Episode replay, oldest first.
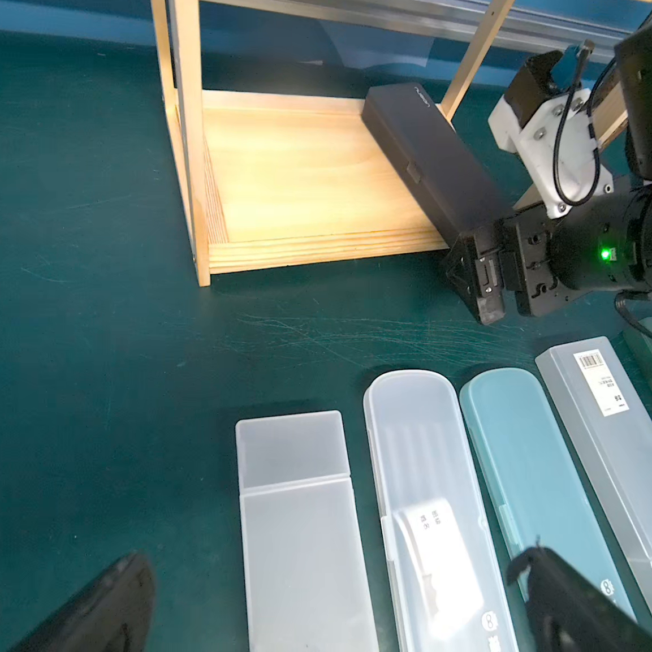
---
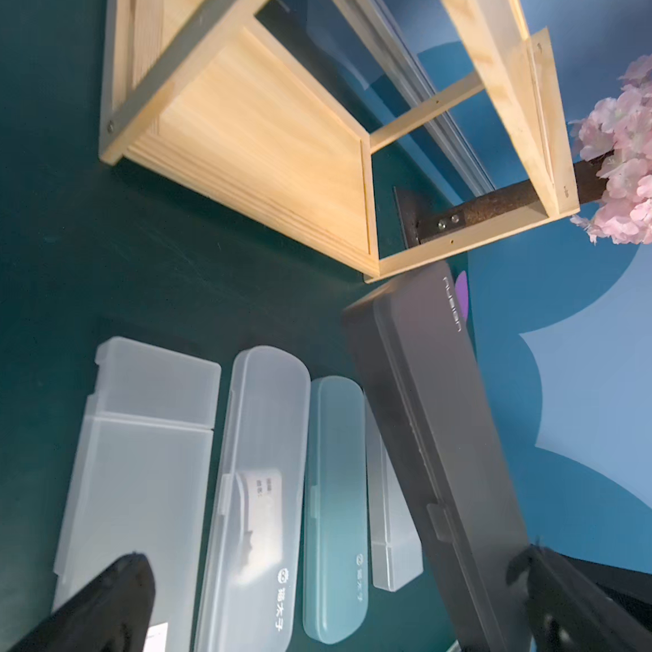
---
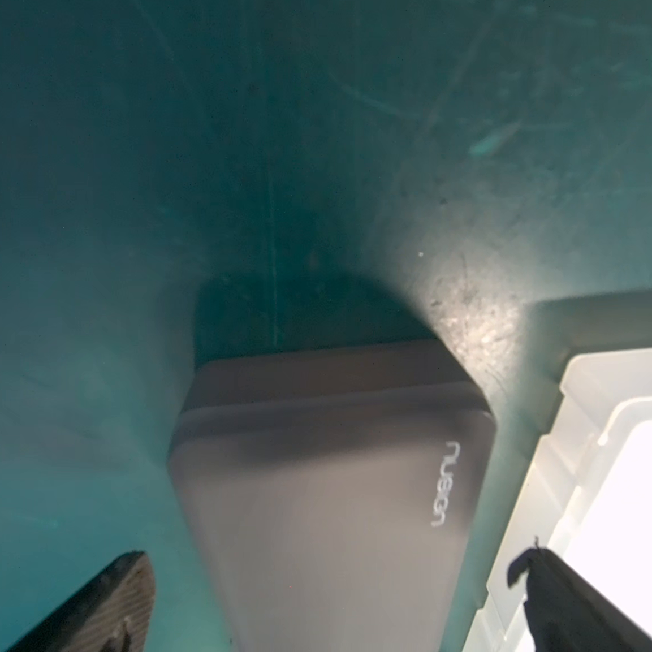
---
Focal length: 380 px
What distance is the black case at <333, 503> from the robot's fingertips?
18 mm
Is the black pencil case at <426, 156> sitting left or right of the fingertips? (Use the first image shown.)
Right
